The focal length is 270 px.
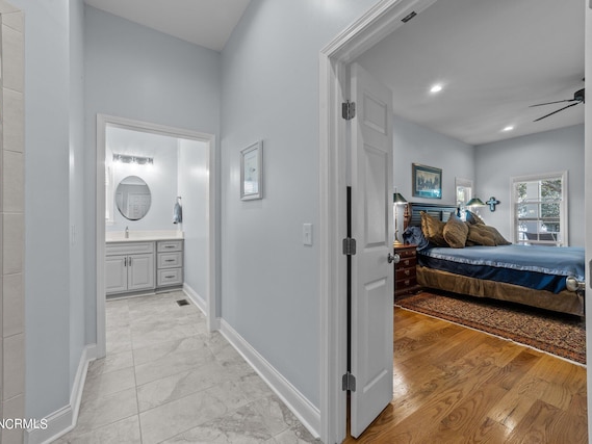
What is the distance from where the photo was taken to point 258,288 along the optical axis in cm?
212

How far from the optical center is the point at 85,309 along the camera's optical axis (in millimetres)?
2248

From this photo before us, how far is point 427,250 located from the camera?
14.2 ft

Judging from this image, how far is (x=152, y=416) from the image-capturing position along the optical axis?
1.59 meters

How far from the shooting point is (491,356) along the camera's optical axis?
2363 mm

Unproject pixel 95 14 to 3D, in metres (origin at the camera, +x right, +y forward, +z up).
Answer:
(-1.75, 2.27, 1.81)

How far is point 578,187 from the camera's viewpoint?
5.08 metres

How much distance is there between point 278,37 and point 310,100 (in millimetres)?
685

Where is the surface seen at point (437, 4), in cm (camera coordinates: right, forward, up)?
(112, 219, 173)

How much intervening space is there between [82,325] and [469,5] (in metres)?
4.07

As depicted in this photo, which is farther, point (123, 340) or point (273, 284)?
point (123, 340)

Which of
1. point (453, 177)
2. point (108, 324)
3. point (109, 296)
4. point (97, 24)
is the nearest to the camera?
point (97, 24)

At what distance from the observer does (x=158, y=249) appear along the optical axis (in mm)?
4188

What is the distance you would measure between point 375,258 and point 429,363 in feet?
4.30

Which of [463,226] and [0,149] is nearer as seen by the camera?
[0,149]

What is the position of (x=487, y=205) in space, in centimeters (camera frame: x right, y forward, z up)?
(418, 606, 37)

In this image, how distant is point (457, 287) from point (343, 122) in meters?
3.50

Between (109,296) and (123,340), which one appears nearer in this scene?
(123,340)

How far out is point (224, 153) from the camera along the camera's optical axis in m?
2.78

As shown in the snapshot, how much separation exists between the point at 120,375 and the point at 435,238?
14.4 feet

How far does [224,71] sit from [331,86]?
188 cm

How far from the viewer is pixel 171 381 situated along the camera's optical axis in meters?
1.94

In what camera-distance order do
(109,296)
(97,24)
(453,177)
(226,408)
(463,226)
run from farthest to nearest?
(453,177) → (463,226) → (109,296) → (97,24) → (226,408)
